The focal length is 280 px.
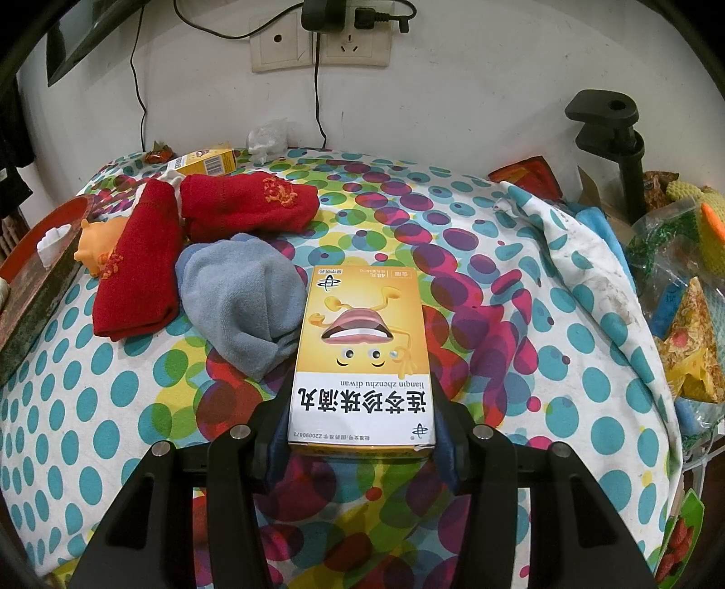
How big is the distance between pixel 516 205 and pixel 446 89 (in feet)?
0.48

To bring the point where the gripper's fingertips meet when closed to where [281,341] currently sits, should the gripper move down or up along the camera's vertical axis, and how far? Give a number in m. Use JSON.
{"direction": "up", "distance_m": 0.021}

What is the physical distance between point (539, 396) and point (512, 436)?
2.9 centimetres

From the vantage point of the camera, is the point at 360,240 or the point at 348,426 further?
the point at 360,240

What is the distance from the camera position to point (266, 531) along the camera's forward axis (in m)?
0.08

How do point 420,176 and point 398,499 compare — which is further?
point 420,176

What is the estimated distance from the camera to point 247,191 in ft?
0.57

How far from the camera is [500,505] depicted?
0.05m

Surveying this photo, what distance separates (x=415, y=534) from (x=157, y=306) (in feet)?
0.58

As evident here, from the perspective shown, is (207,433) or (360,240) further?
(360,240)

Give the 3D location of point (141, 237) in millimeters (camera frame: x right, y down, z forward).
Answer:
(-133, -43, 125)

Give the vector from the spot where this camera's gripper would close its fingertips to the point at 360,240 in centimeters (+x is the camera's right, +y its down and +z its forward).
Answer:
(-0.2, -8.4, 6.4)

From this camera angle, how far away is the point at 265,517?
84mm

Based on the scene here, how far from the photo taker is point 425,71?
206mm

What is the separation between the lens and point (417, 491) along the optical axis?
0.09 meters

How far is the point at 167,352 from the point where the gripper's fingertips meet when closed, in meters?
0.11

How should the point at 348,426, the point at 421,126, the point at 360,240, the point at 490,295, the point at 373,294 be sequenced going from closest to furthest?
the point at 348,426 → the point at 373,294 → the point at 490,295 → the point at 360,240 → the point at 421,126

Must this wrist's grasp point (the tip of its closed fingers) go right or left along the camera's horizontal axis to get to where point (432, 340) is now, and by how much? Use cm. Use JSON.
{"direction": "right", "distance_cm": 3.6}

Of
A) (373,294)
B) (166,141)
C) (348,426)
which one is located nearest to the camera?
(348,426)

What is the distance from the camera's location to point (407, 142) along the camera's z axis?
277 millimetres

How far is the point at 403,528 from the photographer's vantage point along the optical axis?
3.33 inches

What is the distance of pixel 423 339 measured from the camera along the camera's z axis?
109mm

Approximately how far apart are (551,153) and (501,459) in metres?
0.32

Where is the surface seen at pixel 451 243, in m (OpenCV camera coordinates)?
(0.066, -0.047, 0.195)

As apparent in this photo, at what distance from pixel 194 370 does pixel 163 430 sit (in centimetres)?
3.8

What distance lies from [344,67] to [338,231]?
0.676ft

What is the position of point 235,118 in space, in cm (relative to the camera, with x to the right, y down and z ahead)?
(-17.3, -25.9, 29.0)
